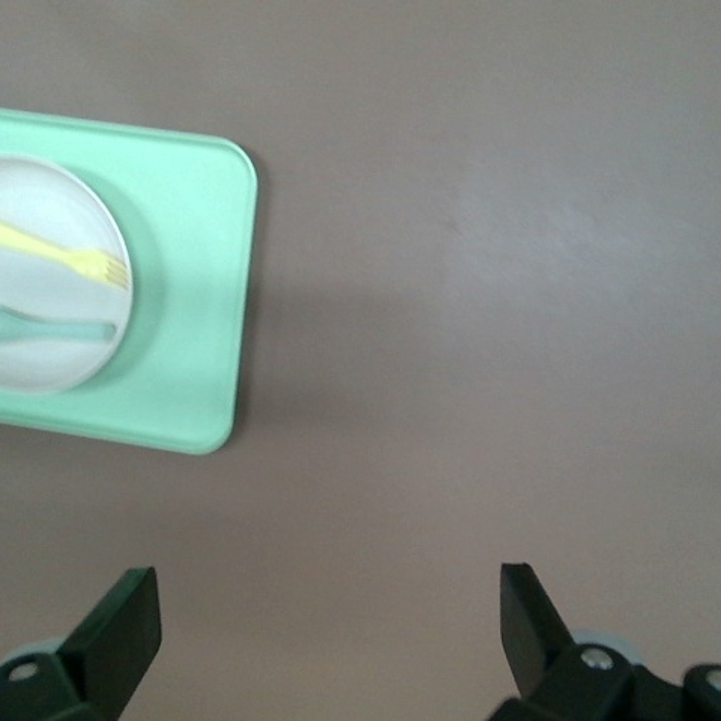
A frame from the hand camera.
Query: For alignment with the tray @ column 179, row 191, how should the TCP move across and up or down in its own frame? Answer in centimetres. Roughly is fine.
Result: 14 centimetres to the left and 16 centimetres up
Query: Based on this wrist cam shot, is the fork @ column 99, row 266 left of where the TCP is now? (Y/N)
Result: Y
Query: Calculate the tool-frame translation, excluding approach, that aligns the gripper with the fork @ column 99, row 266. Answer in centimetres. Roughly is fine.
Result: 21 centimetres to the left and 10 centimetres up
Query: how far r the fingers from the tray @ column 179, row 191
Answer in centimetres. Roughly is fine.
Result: ~40 centimetres
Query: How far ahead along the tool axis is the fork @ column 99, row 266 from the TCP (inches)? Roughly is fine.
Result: ~13 inches
